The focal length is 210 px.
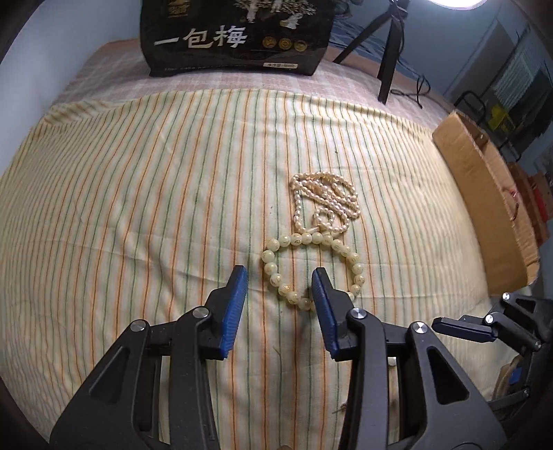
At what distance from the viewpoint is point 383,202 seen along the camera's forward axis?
0.169 meters

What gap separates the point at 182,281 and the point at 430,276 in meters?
0.193

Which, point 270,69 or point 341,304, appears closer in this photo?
point 341,304

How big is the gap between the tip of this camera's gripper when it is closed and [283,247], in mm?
18

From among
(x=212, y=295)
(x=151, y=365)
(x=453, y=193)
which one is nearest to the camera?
(x=151, y=365)

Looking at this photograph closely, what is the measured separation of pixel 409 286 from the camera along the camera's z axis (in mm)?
138

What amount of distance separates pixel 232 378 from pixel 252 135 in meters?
0.177

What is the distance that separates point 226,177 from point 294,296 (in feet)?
0.304

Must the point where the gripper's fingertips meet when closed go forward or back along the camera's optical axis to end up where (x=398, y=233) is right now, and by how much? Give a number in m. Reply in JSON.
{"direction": "forward", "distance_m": 0.026}

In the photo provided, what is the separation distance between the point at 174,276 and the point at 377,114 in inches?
10.86

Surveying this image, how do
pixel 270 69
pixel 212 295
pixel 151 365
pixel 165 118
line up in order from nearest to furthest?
pixel 151 365, pixel 212 295, pixel 165 118, pixel 270 69

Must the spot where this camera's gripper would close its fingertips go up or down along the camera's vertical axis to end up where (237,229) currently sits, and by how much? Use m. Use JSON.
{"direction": "up", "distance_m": 0.028}

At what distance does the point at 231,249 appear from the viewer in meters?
0.127

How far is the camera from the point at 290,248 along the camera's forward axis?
13.6cm

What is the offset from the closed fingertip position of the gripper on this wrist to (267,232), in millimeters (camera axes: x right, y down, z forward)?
(-6, -26, 7)

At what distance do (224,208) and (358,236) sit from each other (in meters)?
0.097

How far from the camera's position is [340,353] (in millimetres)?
63

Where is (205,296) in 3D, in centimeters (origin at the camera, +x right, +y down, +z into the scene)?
(-4.1, 4.5, 11.2)

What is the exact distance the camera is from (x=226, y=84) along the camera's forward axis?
0.204 metres

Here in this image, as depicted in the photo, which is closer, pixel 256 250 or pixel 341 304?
pixel 341 304

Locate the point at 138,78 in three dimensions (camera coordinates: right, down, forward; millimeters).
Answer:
(-183, -185, 191)

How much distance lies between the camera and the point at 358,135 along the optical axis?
0.201 metres

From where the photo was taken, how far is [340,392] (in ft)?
0.324

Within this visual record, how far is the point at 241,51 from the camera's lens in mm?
202

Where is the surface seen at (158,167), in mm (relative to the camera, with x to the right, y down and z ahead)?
(-88, -38, 139)

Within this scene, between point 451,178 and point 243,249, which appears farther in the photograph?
point 451,178

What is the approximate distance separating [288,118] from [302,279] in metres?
0.146
